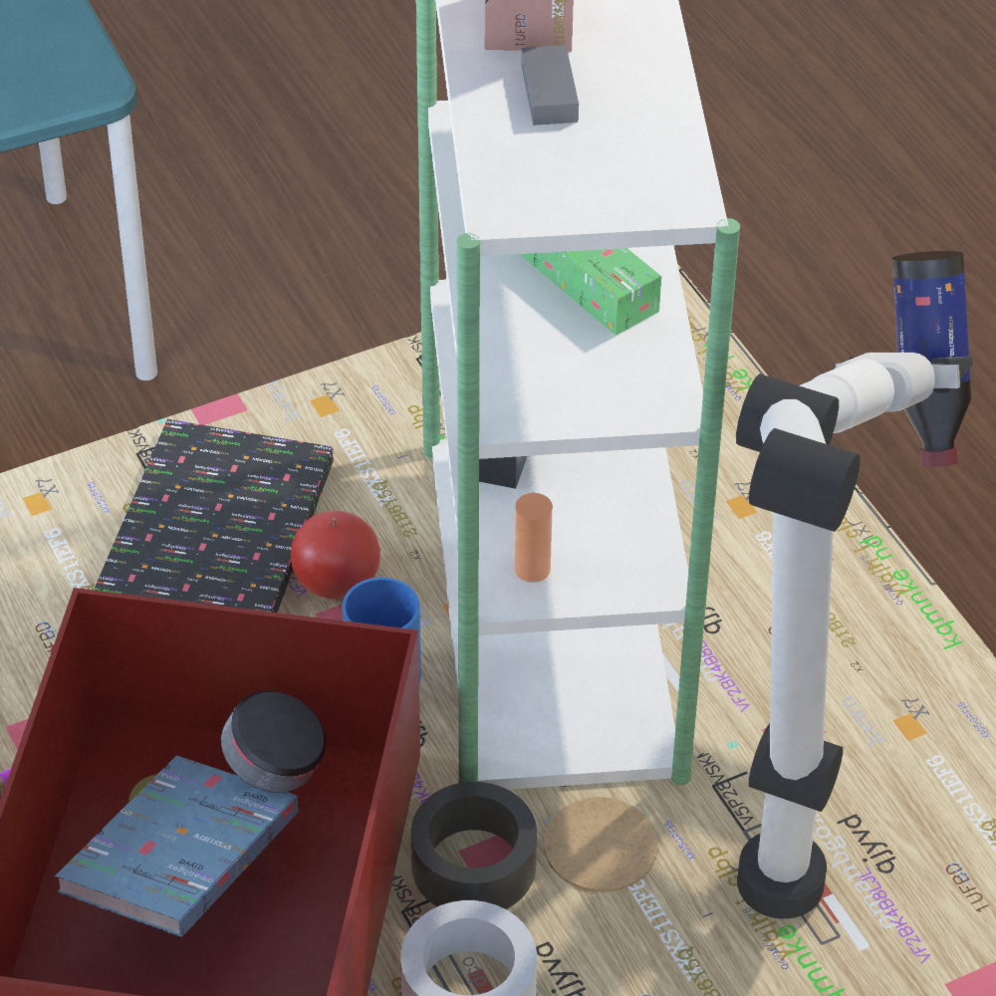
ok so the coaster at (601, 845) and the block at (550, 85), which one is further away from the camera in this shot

the coaster

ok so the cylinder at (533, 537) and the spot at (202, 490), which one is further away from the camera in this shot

the spot at (202, 490)

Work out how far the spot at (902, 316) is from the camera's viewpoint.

237 cm

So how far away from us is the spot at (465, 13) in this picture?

227 cm

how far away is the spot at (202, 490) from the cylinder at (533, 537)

50 cm

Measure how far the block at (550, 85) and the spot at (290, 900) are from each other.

75 cm

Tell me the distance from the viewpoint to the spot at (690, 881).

249 cm

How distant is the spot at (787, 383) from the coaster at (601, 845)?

53 cm

